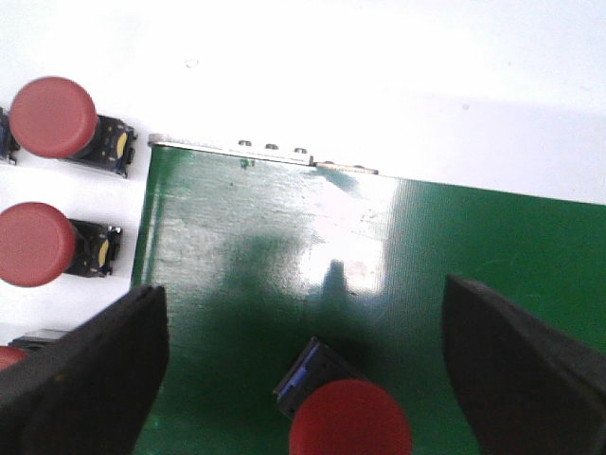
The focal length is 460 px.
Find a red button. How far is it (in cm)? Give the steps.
Location: (36, 232)
Edge pixels: (37, 203), (37, 285)
Span in pixels = 285 - 203 = 82 px
Physical span ≈ 3.7 cm
Distance from the camera = focal length × physical span / span in pixels = 460 × 3.7 / 82 = 20.8 cm
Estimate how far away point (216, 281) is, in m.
0.22
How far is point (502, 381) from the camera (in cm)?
8.9
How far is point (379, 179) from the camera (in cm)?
22.8
